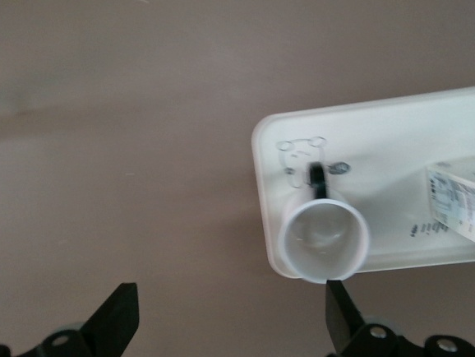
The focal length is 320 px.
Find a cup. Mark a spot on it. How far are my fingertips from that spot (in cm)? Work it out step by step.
Where the fingertips would meet: pixel (234, 288), depth ≈ 16.4 cm
Cup: pixel (323, 234), depth ≈ 42.4 cm
Forward = object depth - fingertip depth = 42.4 - 16.4 = 26.0 cm
Right of the fingertips ≈ 10.2 cm
Down from the fingertips ≈ 2.7 cm
Straight-line distance = sqrt(forward^2 + right^2 + down^2) = sqrt(26.0^2 + 10.2^2 + 2.7^2) = 28.1 cm
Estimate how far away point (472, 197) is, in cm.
32.5
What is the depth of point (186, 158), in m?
0.420
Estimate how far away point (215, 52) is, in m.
0.394
